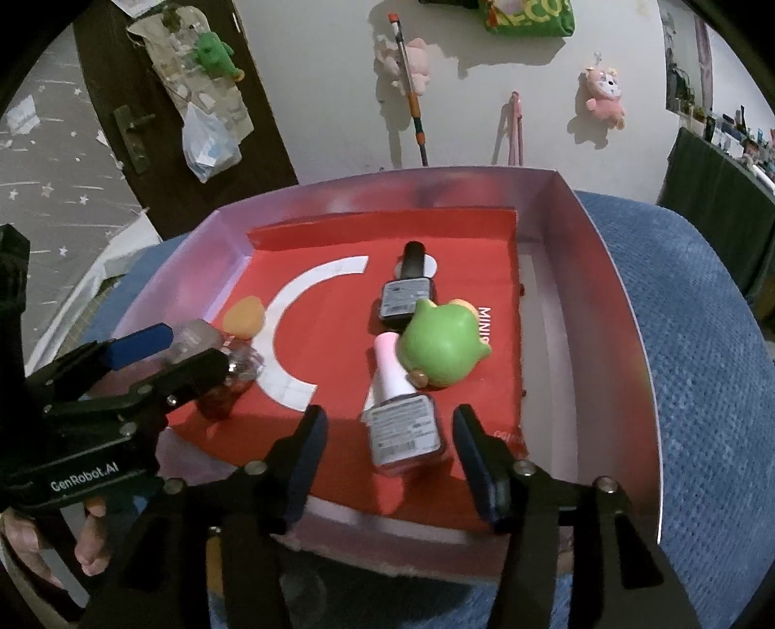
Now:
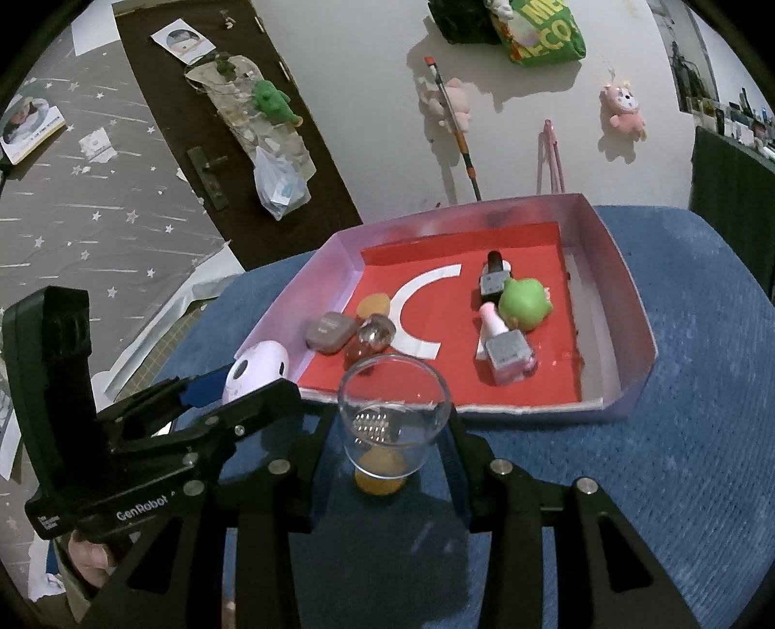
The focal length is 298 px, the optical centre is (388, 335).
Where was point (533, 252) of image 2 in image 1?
[472, 248]
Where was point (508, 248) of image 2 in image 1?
[437, 239]
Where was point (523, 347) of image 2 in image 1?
[427, 430]
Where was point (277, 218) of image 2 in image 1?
[202, 180]
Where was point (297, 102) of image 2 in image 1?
[244, 55]
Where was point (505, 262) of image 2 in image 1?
[429, 258]
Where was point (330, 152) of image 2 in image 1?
[271, 109]
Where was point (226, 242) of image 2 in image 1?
[144, 210]
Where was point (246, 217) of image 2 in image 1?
[169, 181]
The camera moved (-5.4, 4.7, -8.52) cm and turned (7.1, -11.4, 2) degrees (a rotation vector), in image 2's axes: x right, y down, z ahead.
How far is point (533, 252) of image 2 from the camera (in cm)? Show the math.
Same point in image 1: (472, 248)
Lens distortion: too large to triangulate
Depth by eye ≈ 29.1 cm
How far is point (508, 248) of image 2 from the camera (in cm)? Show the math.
Same point in image 1: (437, 239)
Lens distortion: too large to triangulate
Depth by eye ≈ 31.1 cm
